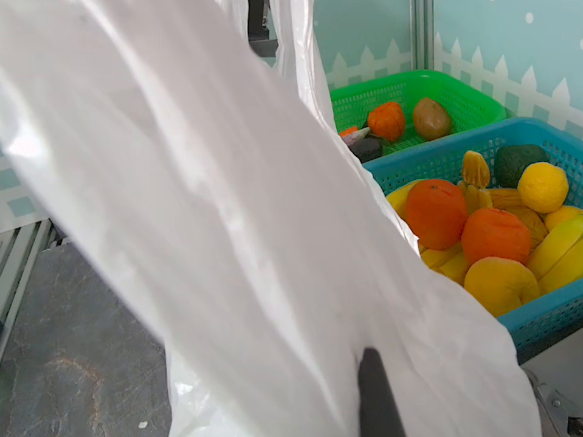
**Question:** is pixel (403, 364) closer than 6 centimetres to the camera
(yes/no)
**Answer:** No

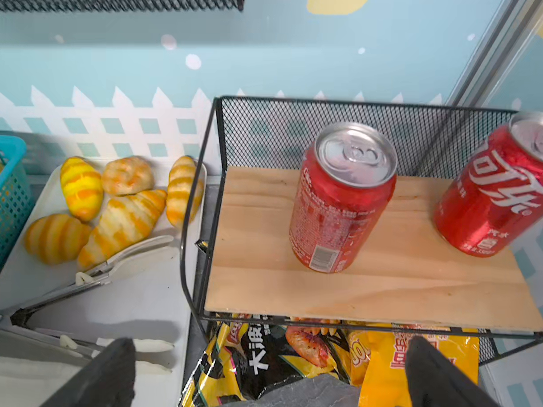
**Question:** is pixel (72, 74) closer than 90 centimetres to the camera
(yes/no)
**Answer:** Yes

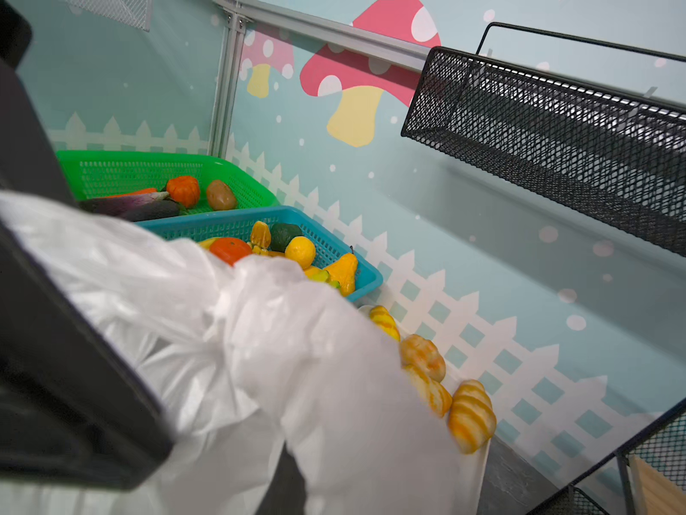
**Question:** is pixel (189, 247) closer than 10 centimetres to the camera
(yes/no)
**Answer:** Yes

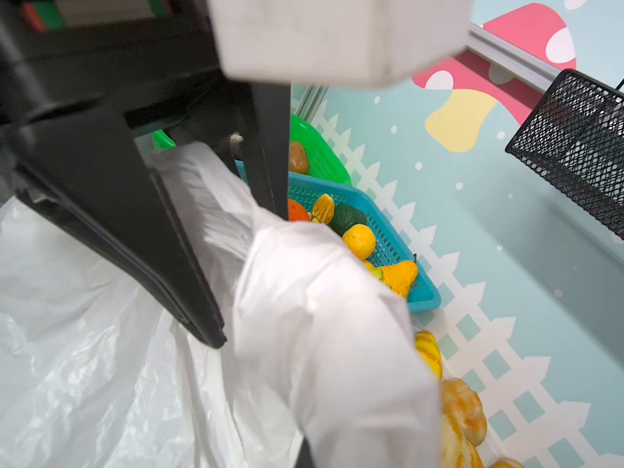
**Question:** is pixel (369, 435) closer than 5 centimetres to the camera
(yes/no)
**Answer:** No

